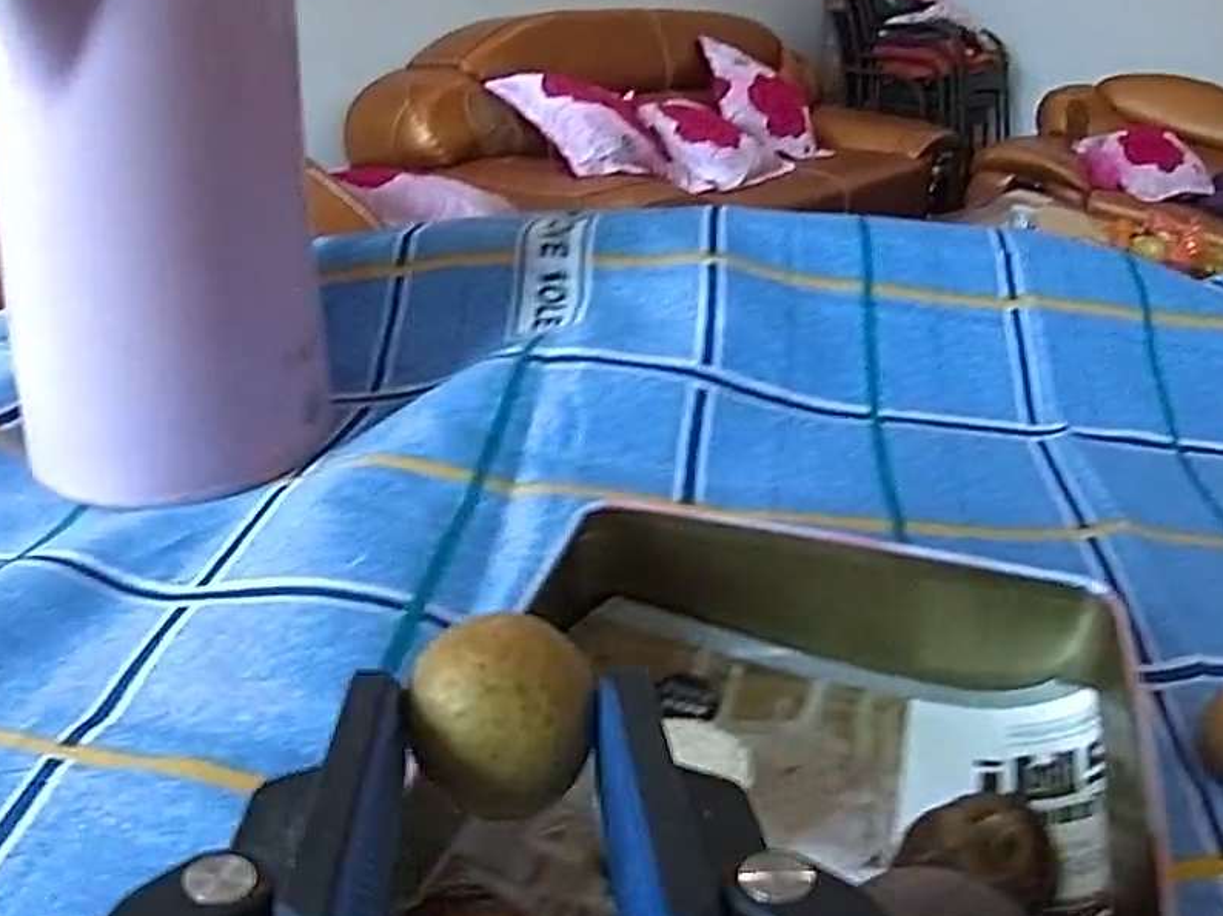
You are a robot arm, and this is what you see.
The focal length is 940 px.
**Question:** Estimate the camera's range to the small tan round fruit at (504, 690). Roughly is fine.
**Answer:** I'd estimate 113 millimeters.

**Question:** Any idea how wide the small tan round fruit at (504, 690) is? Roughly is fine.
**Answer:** About 23 millimeters across.

